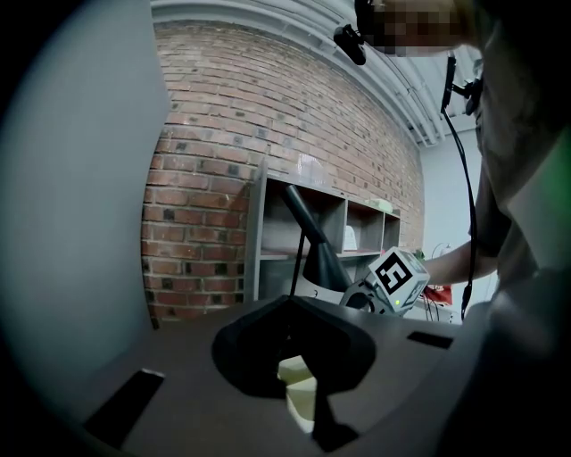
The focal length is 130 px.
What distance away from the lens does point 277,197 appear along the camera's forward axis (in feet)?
1.64

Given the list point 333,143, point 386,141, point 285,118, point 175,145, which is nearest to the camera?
point 175,145

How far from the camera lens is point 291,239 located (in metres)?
0.53

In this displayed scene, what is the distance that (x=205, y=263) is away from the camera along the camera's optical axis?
41.8 cm

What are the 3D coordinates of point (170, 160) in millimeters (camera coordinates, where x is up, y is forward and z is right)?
(235, 346, -387)

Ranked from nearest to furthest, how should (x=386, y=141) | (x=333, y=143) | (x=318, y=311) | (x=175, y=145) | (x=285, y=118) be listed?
(x=318, y=311), (x=175, y=145), (x=285, y=118), (x=333, y=143), (x=386, y=141)

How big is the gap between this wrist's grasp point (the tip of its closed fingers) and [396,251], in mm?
187

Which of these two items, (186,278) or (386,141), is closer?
(186,278)

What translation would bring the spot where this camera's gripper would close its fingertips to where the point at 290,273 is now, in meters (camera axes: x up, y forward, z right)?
(-0.131, 0.432, 0.014)

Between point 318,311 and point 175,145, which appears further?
point 175,145

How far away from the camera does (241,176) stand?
452 mm

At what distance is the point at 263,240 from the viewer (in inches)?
19.11

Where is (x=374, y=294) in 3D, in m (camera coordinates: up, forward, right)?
(-0.122, 0.212, 0.168)

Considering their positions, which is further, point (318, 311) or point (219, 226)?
point (219, 226)

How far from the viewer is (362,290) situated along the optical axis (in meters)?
0.24

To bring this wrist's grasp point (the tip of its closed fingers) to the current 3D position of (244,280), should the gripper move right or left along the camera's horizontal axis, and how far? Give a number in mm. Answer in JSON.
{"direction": "left", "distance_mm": 149}

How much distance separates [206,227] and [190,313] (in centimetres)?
33.8

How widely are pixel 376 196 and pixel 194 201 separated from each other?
1018 millimetres

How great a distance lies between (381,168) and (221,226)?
1.11m

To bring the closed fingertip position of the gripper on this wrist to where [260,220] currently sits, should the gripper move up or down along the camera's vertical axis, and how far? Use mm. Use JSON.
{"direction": "up", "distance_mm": 74}

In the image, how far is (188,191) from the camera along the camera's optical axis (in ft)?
1.26

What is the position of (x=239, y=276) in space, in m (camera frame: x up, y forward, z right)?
(-0.174, 0.468, -0.168)

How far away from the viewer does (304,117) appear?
1.783 ft

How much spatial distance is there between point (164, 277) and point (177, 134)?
504mm

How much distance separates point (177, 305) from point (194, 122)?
675mm

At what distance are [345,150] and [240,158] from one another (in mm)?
579

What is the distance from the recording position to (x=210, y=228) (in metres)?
0.42
